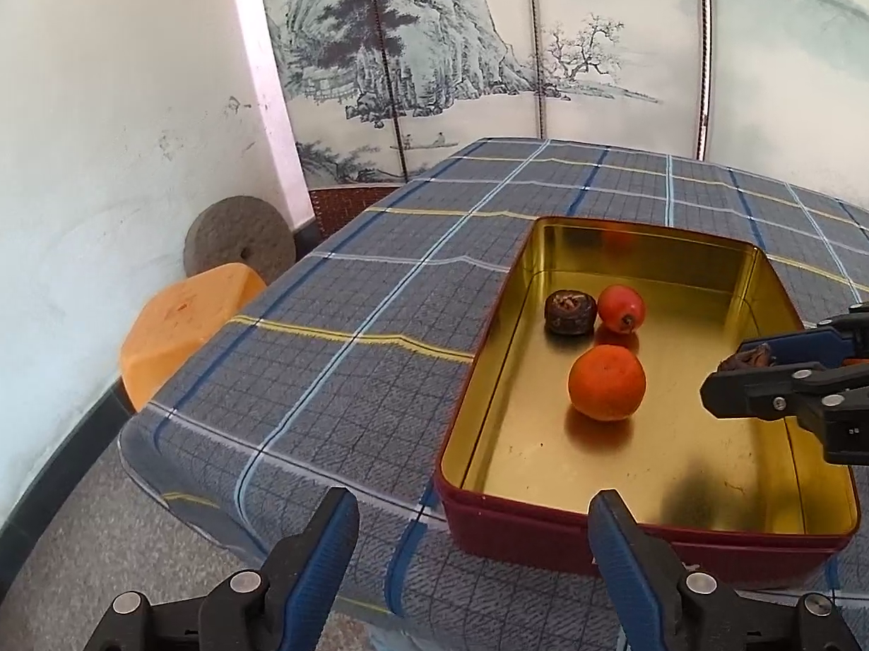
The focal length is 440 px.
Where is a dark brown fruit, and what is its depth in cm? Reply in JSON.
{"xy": [569, 309], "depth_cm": 26.8}
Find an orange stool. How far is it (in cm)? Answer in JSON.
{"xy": [192, 309], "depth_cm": 70.0}
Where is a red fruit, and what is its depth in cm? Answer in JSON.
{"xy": [619, 306], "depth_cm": 25.8}
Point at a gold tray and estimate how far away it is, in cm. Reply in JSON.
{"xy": [682, 469], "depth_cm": 19.8}
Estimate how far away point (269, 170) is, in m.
1.48
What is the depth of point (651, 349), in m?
0.26
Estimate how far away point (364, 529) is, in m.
0.19
